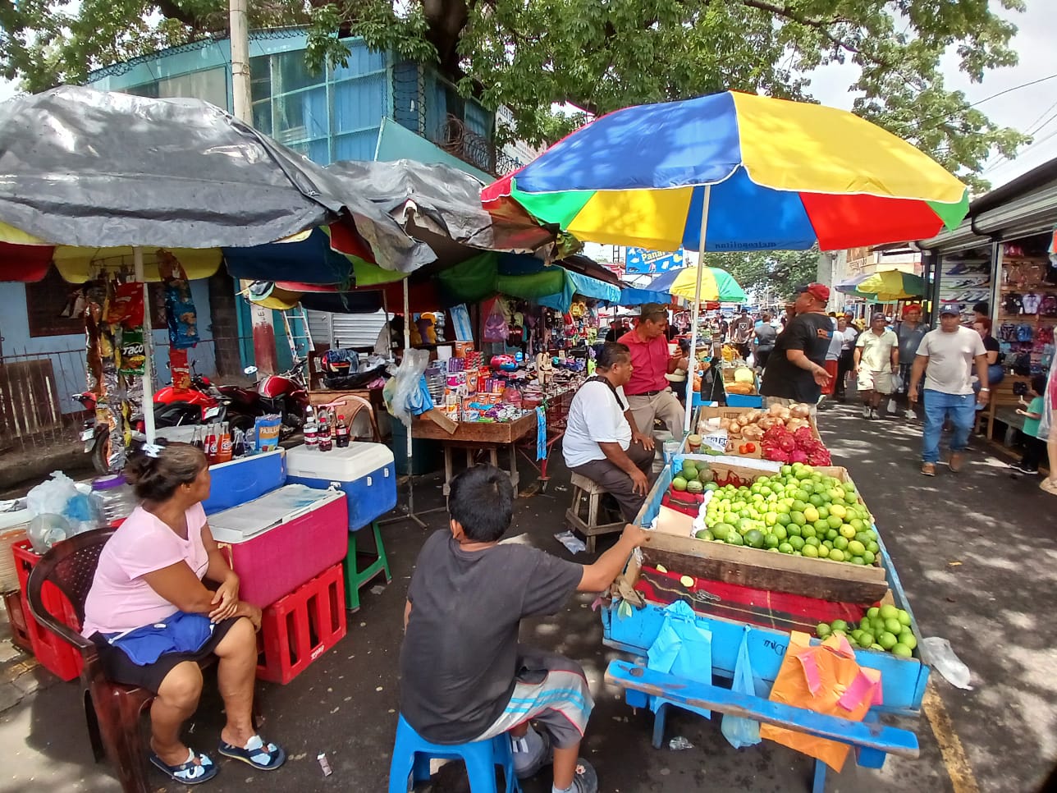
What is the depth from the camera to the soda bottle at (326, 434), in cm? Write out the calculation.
Edges: (323, 413), (326, 451)
True size parallel to the image plane ~ 25.3 cm
Apparent size = sqrt((326 - 323)**2 + (451 - 413)**2) = 38 px
Focal length ~ 570 px
Distance from the camera = focal length * true size / apparent size = 570 * 25.3 / 38 = 379.5 cm
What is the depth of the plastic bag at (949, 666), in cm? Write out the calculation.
Edges: (928, 637), (967, 690)
True size parallel to the image plane ~ 27.3 cm
Apparent size = sqrt((967 - 928)**2 + (690 - 637)**2) = 66 px
Distance from the camera = focal length * true size / apparent size = 570 * 27.3 / 66 = 235.8 cm
